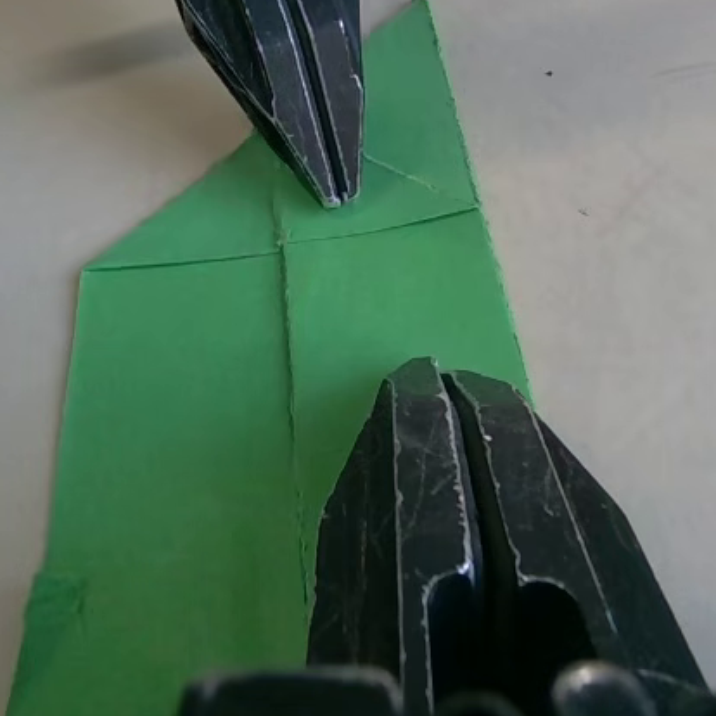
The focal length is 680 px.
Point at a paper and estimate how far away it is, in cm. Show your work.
Location: (246, 322)
Edges: (12, 687), (461, 138)
Span in pixels = sqrt((461 - 12)**2 + (687 - 138)**2) = 709 px
Actual span ~ 11.6 cm
Depth = focal length * actual span / span in pixels = 680 * 11.6 / 709 = 11.1 cm
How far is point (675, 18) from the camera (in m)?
0.15
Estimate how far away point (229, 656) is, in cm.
8.8
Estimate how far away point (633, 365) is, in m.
0.11
